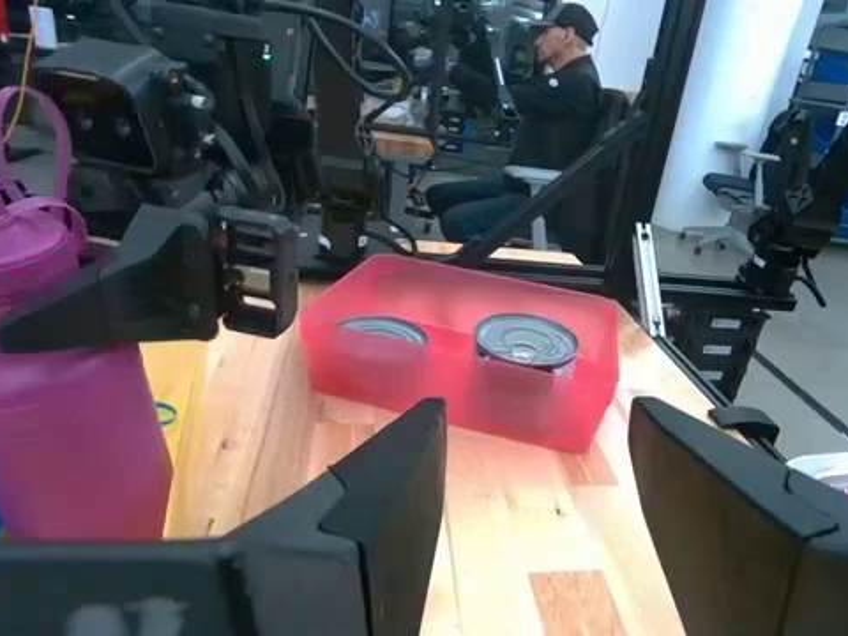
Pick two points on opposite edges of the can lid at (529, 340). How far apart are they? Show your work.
True size: about 8.1 cm
Edge pixels: (478, 330), (576, 350)
Apparent size = sqrt((576 - 478)^2 + (350 - 330)^2) = 100 px
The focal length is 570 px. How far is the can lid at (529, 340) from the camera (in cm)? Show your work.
Distance from the camera = focal length * true size / apparent size = 570 * 8.1 / 100 = 46.2 cm
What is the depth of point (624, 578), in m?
0.34
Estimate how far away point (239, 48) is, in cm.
30.2
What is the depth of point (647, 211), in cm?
72.3
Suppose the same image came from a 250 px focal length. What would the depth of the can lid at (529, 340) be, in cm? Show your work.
Distance from the camera = focal length * true size / apparent size = 250 * 8.1 / 100 = 20.2 cm
